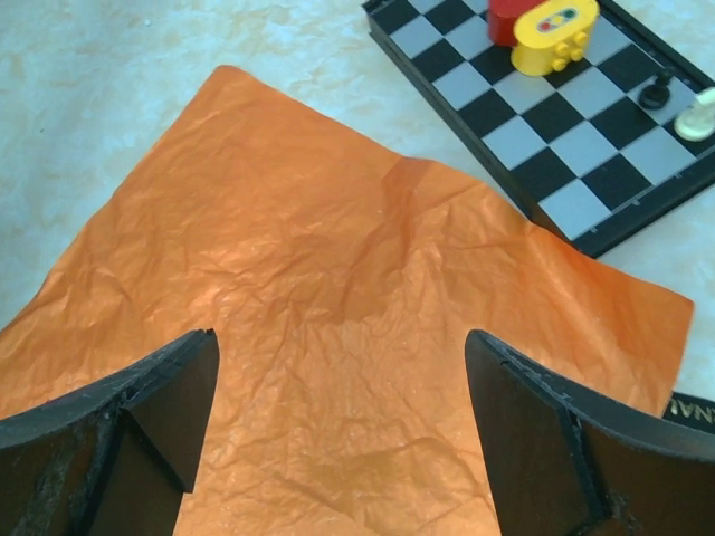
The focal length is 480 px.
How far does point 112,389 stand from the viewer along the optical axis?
92 mm

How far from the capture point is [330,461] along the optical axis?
370 mm

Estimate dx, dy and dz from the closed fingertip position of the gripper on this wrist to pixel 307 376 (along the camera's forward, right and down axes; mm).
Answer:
(247, -35, 68)

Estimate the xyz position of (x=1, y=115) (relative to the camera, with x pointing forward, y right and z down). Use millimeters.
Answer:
(599, -451, -193)

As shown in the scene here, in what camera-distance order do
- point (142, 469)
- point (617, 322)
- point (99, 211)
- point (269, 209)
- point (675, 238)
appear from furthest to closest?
point (99, 211)
point (269, 209)
point (675, 238)
point (617, 322)
point (142, 469)

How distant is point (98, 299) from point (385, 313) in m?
0.290

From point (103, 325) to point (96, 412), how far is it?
0.427 m

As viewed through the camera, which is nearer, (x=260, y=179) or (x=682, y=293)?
(x=682, y=293)

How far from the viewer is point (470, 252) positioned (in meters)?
0.379

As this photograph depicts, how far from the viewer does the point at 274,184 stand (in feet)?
1.527

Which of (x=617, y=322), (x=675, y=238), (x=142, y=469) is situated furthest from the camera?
(x=675, y=238)

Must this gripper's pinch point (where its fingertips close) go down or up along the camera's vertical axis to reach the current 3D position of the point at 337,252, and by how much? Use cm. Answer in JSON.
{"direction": "up", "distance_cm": 3.5}

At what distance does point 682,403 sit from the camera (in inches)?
12.95

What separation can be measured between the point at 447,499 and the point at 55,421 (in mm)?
322

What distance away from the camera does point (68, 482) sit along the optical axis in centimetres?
6.9

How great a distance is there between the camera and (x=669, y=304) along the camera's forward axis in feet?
0.959

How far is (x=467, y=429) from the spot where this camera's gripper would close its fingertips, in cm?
24.3

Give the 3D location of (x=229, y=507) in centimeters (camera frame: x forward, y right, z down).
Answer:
(37.5, -10.1, 18.9)

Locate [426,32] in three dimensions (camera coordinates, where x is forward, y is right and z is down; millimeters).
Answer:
(438, 62, -213)

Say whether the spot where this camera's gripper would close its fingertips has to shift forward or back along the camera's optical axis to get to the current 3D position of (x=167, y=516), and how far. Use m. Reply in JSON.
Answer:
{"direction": "back", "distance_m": 0.041}

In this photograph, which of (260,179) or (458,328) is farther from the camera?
(260,179)

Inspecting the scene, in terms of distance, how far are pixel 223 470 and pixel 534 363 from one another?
0.344 meters

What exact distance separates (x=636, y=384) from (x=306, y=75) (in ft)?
1.345

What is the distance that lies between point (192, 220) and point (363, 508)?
30.5cm

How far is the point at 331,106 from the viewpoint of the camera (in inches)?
18.96

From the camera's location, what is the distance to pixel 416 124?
0.452 m

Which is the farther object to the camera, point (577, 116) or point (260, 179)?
point (260, 179)
